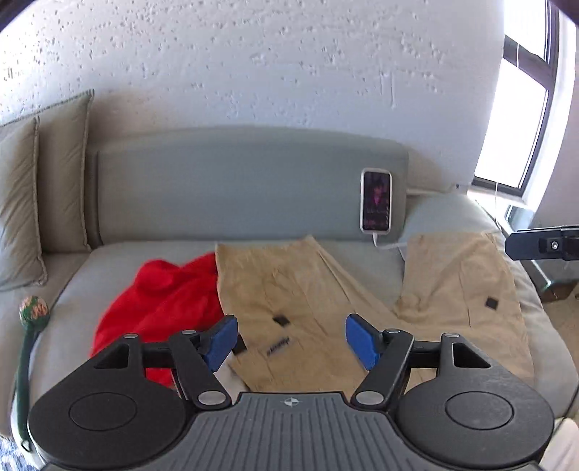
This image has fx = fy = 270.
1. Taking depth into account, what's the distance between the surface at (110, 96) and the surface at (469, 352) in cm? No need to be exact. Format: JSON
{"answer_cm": 96}
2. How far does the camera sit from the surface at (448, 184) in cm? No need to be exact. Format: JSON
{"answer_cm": 84}
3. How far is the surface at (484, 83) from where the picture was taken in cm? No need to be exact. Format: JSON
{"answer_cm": 59}
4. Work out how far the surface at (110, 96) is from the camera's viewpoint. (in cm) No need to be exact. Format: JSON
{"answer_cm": 58}
